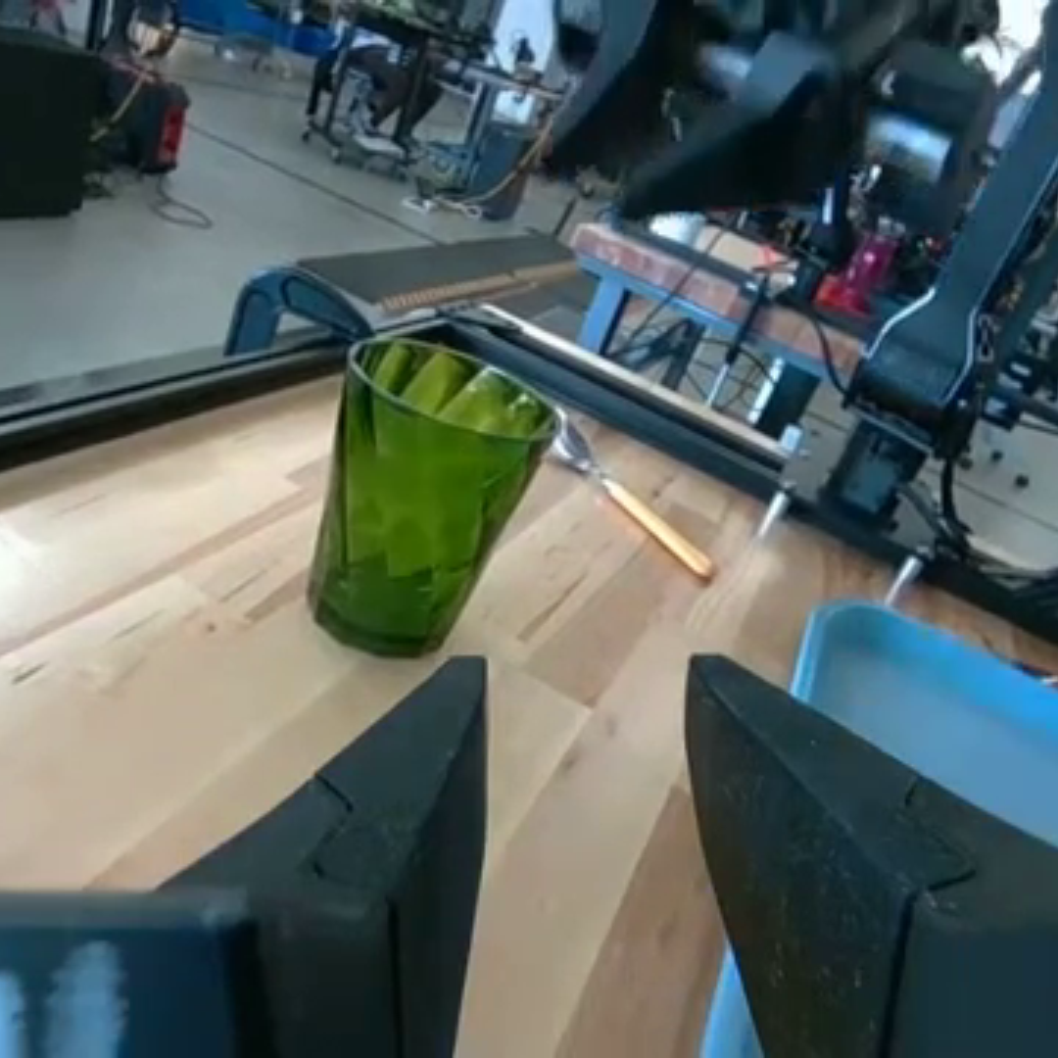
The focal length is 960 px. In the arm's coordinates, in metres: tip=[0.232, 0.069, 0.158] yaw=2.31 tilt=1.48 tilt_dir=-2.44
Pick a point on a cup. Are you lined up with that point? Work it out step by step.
Cup: pixel (442, 427)
Where the gripper would land if it went straight down: below the picture
Offset right in the picture ≈ -0.017 m
Offset up in the picture ≈ 0.246 m
Picture right, in the arm's axes = (cos(yaw), sin(yaw)) = (cos(2.31), sin(2.31)) = (-0.674, 0.739)
Picture up, in the arm's axes = (-sin(yaw), cos(yaw)) = (-0.739, -0.674)
Move = offset right * picture right + offset up * picture up = -0.017 * (-0.674, 0.739) + 0.246 * (-0.739, -0.674) = (-0.170, -0.178) m
Goal = tip + move = (0.232, 0.069) + (-0.170, -0.178) = (0.062, -0.109) m
Length of the move = sqrt((-0.170)^2 + (-0.178)^2) = 0.246 m
Lined up (within 0.02 m)? 0.246 >= 0.02, so no
